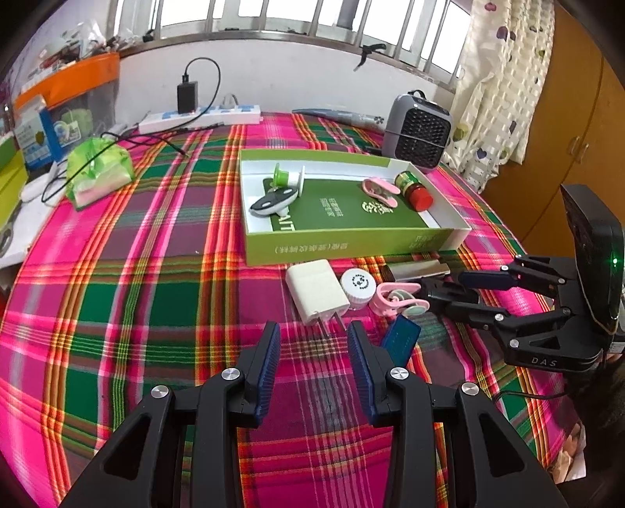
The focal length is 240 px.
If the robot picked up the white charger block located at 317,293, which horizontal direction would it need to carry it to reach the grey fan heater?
right
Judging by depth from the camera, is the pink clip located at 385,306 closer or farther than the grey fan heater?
closer
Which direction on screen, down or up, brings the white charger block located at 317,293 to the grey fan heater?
up
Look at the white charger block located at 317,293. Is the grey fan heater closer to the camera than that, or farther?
farther
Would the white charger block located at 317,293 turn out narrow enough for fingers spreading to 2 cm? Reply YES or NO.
NO
